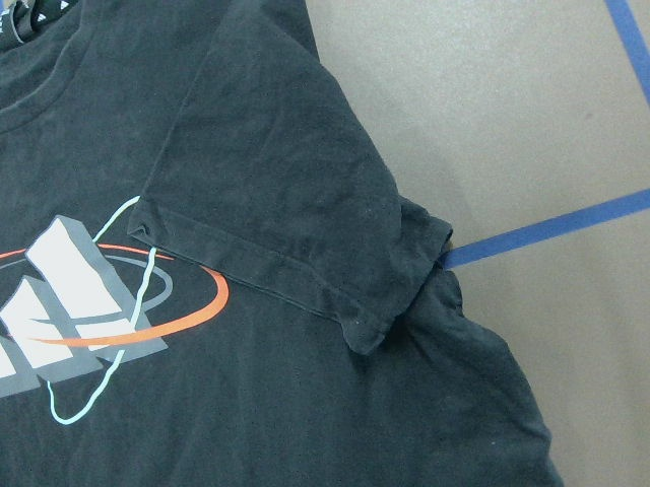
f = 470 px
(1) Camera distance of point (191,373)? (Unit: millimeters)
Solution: 297mm
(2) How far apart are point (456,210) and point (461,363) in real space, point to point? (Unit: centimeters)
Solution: 8.5cm
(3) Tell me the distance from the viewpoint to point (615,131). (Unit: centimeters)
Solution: 25.0cm
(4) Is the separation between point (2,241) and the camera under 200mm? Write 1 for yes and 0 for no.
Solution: 0
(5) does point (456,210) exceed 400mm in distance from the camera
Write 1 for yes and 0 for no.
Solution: 0
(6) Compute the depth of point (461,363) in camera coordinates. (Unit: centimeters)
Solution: 24.6cm
